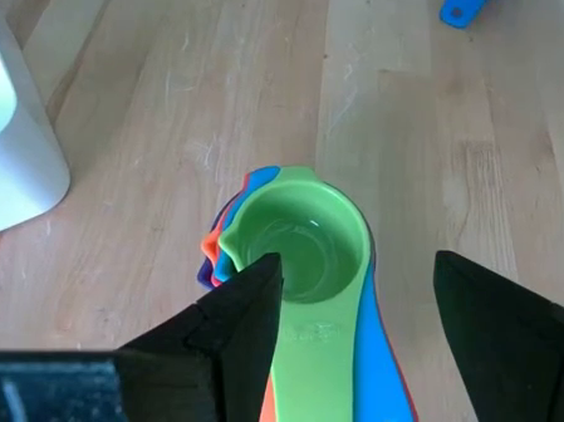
Left or right: where is the green cup at (299,221) relative to the jaws?
=> left
fingertips to the green cup at (299,221), forward component along the gripper's pointing direction only (meters)?
=> 0.101m
